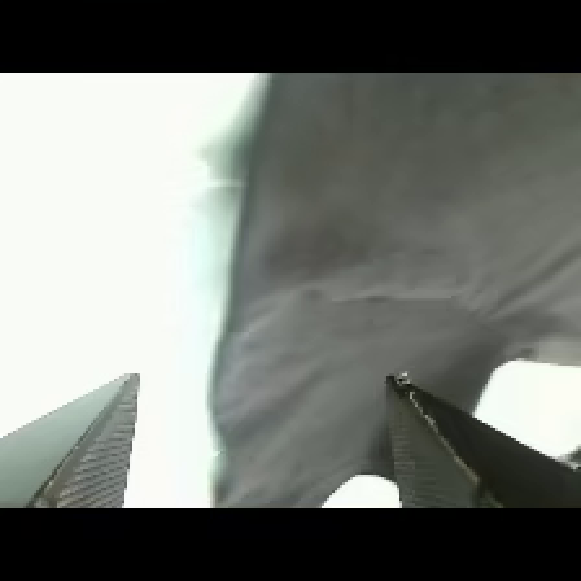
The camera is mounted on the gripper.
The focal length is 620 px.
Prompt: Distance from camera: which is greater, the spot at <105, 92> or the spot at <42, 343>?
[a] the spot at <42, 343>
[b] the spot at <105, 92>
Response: a

